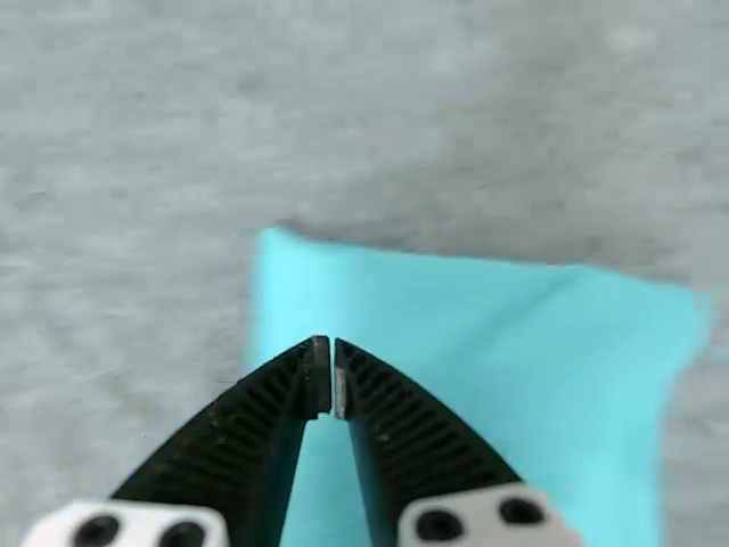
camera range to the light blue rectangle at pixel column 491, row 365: 20.7 centimetres
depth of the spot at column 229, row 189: 18.4 centimetres
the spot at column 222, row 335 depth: 19.1 centimetres
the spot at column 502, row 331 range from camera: 20.6 centimetres
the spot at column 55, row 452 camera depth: 18.7 centimetres
